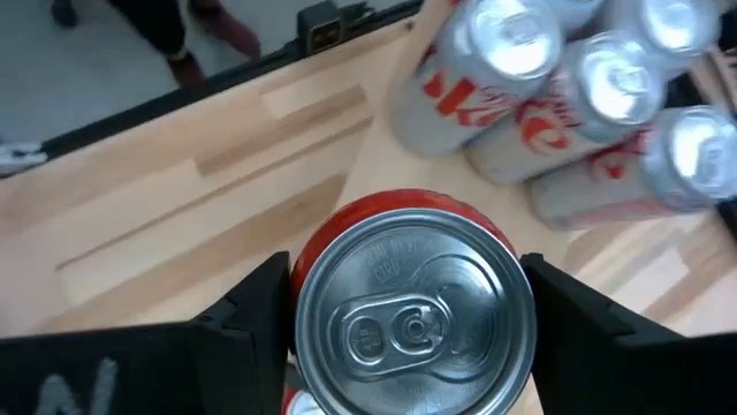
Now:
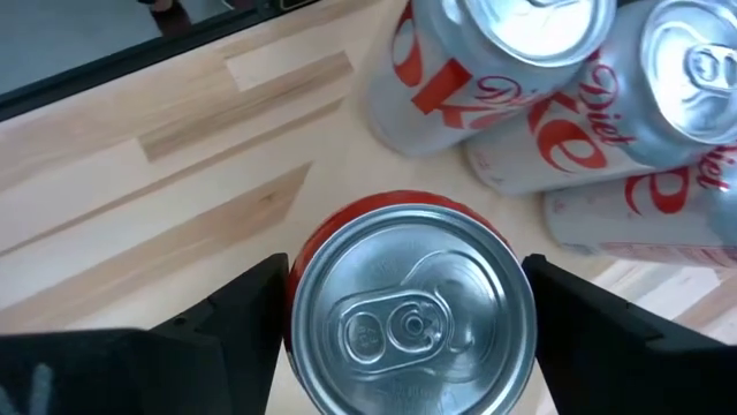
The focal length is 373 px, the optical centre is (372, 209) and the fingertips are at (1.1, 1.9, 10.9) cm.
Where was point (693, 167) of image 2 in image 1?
[628, 144]
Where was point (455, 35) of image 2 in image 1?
[465, 61]
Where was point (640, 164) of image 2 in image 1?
[592, 142]
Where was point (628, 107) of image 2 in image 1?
[578, 106]
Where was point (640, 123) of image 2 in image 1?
[588, 116]
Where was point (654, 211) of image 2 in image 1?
[607, 179]
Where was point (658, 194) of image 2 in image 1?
[608, 166]
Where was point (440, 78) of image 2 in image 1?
[456, 90]
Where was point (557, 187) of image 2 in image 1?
[540, 171]
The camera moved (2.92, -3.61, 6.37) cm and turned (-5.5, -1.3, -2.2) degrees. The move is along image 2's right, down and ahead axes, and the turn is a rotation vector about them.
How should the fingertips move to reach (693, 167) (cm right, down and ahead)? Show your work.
Match in image 1: (628, 144)
Lens distortion: small
With the camera's turn undone = (628, 144) rotated by (5.5, 1.3, 2.2) degrees = (649, 116)
Parallax in y = 116 − 167 = -51 px
Pixels from centre = 116 − 209 = -93 px
Depth = (focal length × move down − pixels from centre × move ahead) / parallax = (373 × (-3.61) − (-93) × 6.37) / (-51) = (-1346.53 − (-592.41)) / (-51) = -754.12 / (-51) = 14.8 cm
Right of the camera ≈ 12.9 cm
Down from the camera ≈ -1.7 cm
Offset = (right, down, depth) − fingertips = (12.9, -1.7, 14.8) − (1.1, 1.9, 10.9) = (11.8, -3.6, 3.9) cm
Is that point where the fingertips would close? no
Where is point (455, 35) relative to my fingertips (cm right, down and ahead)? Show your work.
Match in image 1: (465, 61)
Lens distortion: small
With the camera's turn undone = (465, 61) rotated by (5.5, 1.3, 2.2) degrees = (485, 21)
Parallax in x = 485 − 455 = 30 px
Pixels from centre = 485 − 372 = 113 px
Depth = (focal length × move right − pixels from centre × move ahead) / parallax = (373 × 2.92 − 113 × 6.37) / 30 = (1089.16 − 719.81) / 30 = 369.35 / 30 = 12.3 cm
Right of the camera = (x − centre x) × depth / focal length = (455 − 372) × 12.3 / 373 = 2.7 cm
Down from the camera = (y − centre y) × depth / focal length = (35 − 209) × 12.3 / 373 = -5.7 cm
Offset = (right, down, depth) − fingertips = (2.7, -5.7, 12.3) − (1.1, 1.9, 10.9) = (1.6, -7.6, 1.4) cm
Is that point where the fingertips would close? no
